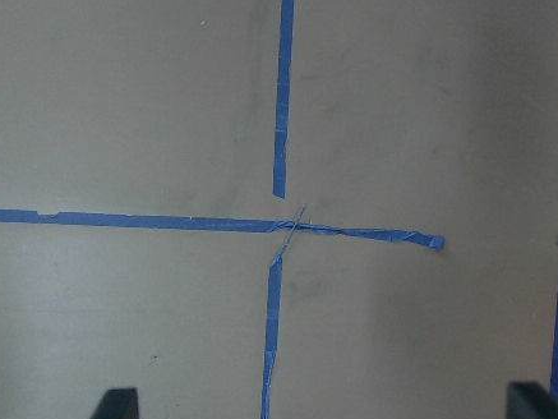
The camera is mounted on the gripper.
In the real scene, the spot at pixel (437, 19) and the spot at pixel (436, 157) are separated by 11 cm, point to point.
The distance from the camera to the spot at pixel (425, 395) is 49 cm.
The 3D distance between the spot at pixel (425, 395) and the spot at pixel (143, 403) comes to 23 cm.
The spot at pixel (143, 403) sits 49 cm from the camera.
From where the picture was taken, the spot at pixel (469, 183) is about 48 cm away.
